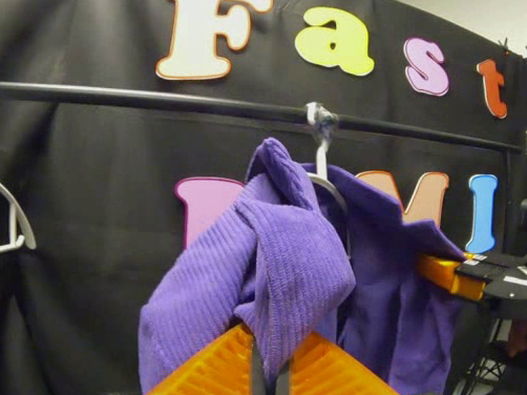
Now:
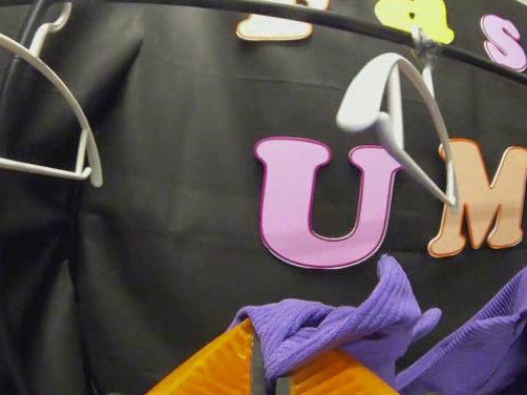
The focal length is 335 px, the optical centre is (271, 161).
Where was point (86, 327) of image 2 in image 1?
[41, 357]
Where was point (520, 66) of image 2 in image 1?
[441, 90]
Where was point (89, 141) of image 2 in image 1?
[18, 212]
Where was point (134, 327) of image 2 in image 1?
[83, 355]
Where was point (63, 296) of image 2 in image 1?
[16, 328]
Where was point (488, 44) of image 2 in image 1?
[410, 70]
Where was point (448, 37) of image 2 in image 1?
[368, 67]
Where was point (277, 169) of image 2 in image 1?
[197, 208]
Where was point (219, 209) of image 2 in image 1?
[145, 248]
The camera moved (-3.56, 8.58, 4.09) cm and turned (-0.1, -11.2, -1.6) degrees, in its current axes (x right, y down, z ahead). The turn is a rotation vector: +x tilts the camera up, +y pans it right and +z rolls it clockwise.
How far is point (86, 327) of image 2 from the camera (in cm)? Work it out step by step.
In image 1: (41, 357)
Lens distortion: too large to triangulate
Estimated depth ~ 49.5 cm
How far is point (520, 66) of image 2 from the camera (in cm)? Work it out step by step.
In image 1: (441, 90)
Lens distortion: too large to triangulate
Estimated depth ~ 76.1 cm
